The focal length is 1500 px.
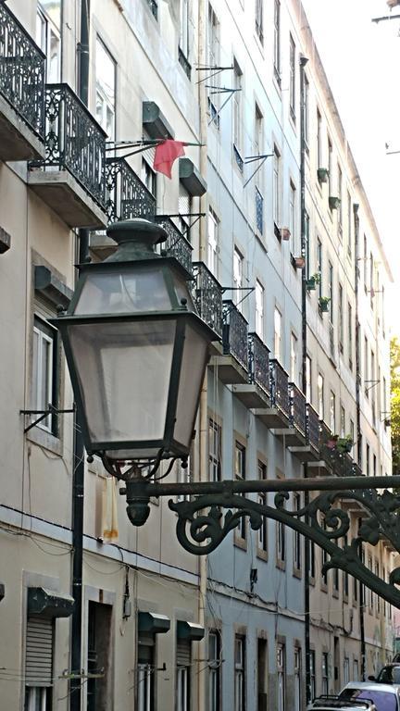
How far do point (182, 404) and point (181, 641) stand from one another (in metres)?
17.0

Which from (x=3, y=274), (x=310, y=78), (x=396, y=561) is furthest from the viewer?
(x=396, y=561)

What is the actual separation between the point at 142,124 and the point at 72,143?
16.3ft

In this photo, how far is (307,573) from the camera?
32969mm

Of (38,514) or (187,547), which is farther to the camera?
(38,514)

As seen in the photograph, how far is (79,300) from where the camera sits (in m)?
4.61

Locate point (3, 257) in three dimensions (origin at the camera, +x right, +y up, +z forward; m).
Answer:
(-1.80, 0.89, 13.72)

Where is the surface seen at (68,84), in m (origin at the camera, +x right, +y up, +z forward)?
(-1.36, 2.82, 15.65)

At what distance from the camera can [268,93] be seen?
31.0m

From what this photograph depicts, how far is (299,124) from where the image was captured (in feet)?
118

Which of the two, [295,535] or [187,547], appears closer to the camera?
[187,547]

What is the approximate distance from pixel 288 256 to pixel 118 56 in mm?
15171

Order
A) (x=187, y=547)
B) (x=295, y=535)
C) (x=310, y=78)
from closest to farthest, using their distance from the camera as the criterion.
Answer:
(x=187, y=547), (x=295, y=535), (x=310, y=78)

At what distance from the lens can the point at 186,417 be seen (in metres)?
4.60

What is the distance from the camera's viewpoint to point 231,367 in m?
23.4

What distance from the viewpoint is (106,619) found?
56.9 feet

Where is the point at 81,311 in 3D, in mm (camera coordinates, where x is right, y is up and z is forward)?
(-360, 134, 4578)

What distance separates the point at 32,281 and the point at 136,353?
33.6 feet

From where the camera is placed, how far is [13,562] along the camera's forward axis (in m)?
13.7

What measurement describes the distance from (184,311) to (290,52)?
3141cm

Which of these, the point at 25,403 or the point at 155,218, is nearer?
the point at 25,403

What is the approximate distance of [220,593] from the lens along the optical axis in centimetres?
2369

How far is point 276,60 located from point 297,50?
3.59m
